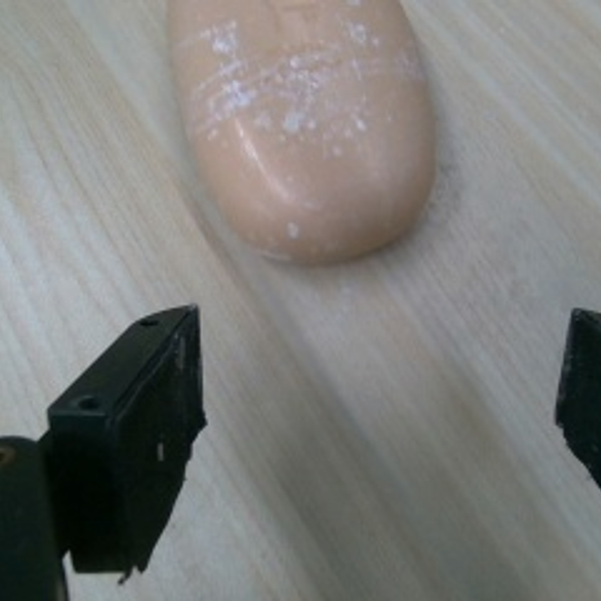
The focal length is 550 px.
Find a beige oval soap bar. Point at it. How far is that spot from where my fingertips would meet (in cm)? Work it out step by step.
Where the fingertips would meet: pixel (370, 331), depth ≈ 11.2 cm
Beige oval soap bar: pixel (304, 101), depth ≈ 11.7 cm
Forward = object depth − fingertip depth = 11.7 − 11.2 = 0.5 cm
Right of the fingertips ≈ -1.4 cm
Down from the fingertips ≈ -4.9 cm
Distance = √(forward² + right² + down²) = √(0.5² + (-1.4)² + (-4.9)²) = 5.1 cm
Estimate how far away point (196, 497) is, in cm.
12.9
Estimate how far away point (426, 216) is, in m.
0.141
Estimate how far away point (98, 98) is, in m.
0.150
